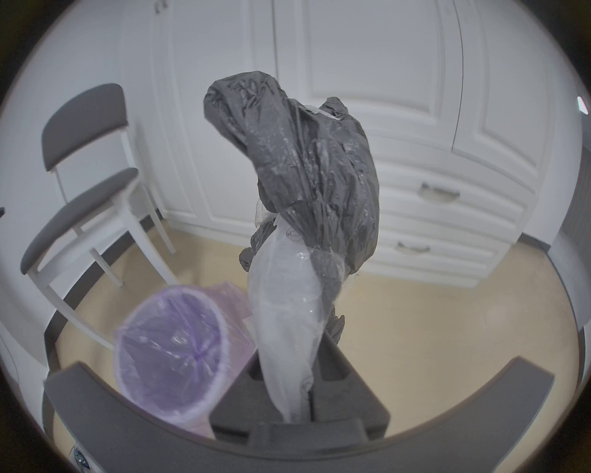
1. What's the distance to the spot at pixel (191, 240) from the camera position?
73.2 centimeters
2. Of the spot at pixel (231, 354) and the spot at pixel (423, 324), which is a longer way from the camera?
The spot at pixel (423, 324)
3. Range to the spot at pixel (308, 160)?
5.7 centimeters
